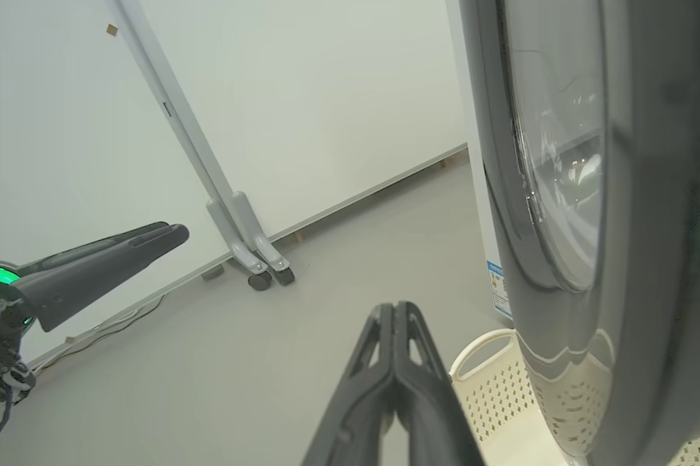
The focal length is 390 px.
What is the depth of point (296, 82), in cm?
104.4
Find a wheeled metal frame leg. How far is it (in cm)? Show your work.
Pixel: (259, 243)
Edge pixels: (231, 196), (287, 283)
Apparent size = √((287 − 231)² + (283 − 196)²) = 103 px
True size ≈ 28.9 cm
Depth = focal length × true size ÷ apparent size = 390 × 28.9 ÷ 103 = 109.4 cm
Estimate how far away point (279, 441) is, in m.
0.684
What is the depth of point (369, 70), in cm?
111.4
